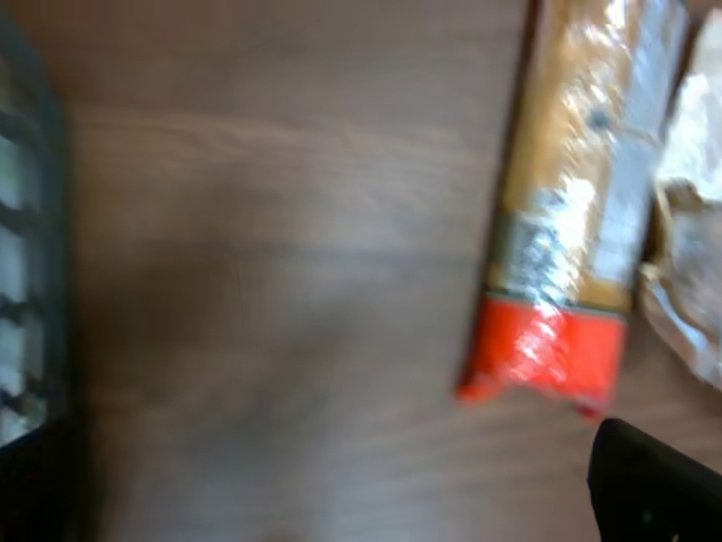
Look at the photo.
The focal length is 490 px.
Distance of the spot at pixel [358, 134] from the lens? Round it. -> Somewhere near 12 inches.
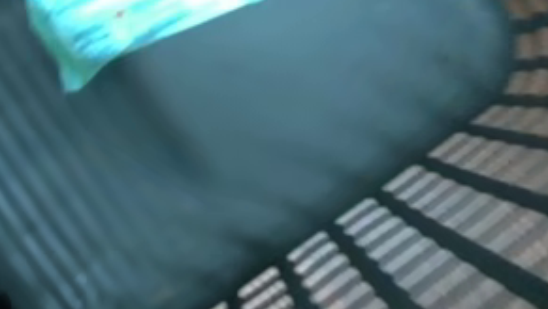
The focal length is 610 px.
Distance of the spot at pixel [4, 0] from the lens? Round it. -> Somewhere near 15 inches.
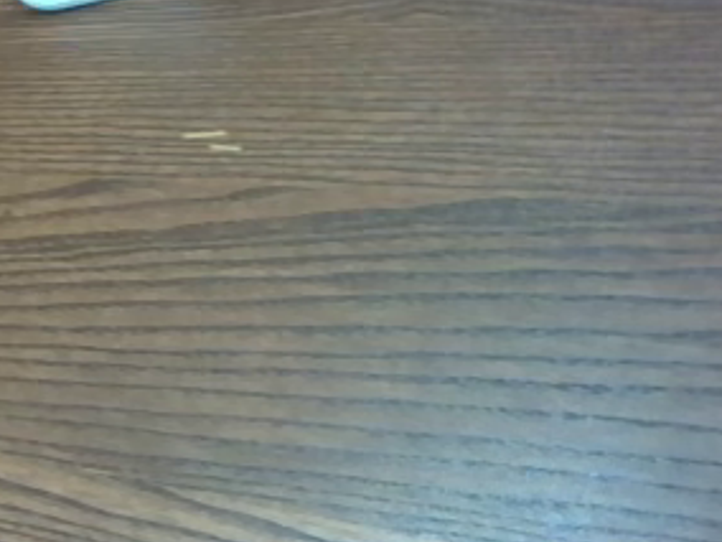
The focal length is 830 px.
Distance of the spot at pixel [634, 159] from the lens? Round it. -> Somewhere near 12 inches.
